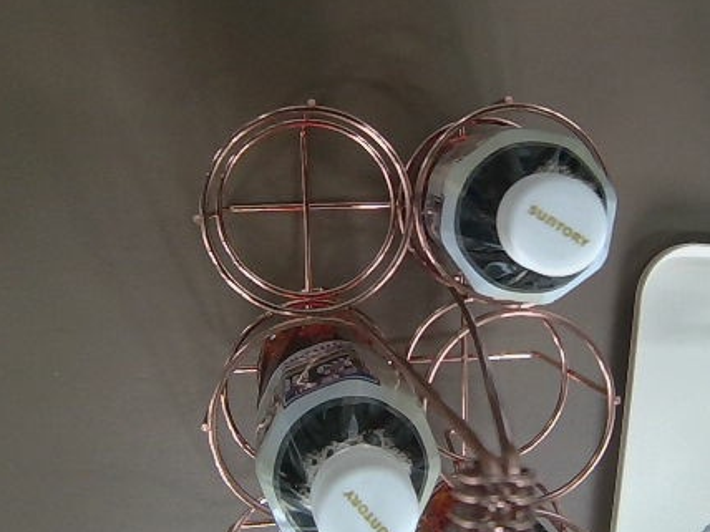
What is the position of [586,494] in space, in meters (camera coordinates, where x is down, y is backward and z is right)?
(0.146, -0.489, 0.148)

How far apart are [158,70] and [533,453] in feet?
1.030

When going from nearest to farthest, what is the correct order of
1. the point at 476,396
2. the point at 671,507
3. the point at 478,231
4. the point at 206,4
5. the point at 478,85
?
the point at 478,231 → the point at 206,4 → the point at 478,85 → the point at 476,396 → the point at 671,507

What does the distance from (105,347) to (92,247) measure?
0.054 metres

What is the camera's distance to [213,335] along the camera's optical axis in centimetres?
43.5

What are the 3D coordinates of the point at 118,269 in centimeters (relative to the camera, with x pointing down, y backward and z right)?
(0.2, -42.2, -12.6)

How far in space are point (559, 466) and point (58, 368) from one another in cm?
30.0

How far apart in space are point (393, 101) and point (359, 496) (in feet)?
0.820

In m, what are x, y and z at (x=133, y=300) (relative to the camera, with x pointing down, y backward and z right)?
(0.019, -0.426, -0.119)

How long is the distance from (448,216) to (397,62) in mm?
172

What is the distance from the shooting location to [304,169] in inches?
16.73

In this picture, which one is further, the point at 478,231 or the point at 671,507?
the point at 671,507

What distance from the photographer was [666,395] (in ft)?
1.594

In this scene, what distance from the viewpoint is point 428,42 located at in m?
0.429

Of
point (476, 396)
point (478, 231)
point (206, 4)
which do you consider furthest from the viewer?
point (476, 396)

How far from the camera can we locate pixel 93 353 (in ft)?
1.400

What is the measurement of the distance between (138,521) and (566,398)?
26.0 cm

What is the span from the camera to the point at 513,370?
467 millimetres

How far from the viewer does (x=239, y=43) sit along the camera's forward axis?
41.4 centimetres

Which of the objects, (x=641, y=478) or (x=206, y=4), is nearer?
(x=206, y=4)

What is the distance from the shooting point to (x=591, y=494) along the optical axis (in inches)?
19.27

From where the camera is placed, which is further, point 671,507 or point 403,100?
point 671,507

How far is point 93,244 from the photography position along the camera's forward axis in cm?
41.8
